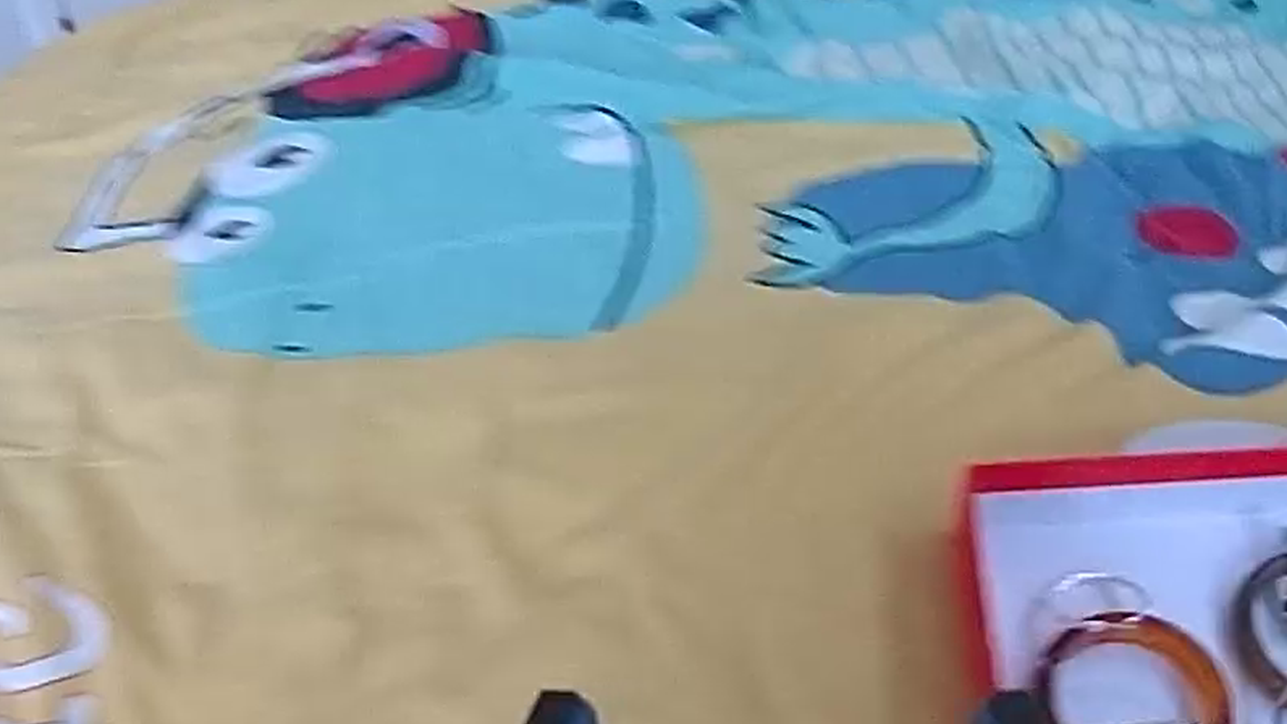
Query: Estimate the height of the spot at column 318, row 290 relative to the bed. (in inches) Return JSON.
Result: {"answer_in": 0}
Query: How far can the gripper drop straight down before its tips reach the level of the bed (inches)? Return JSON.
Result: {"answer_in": 7}
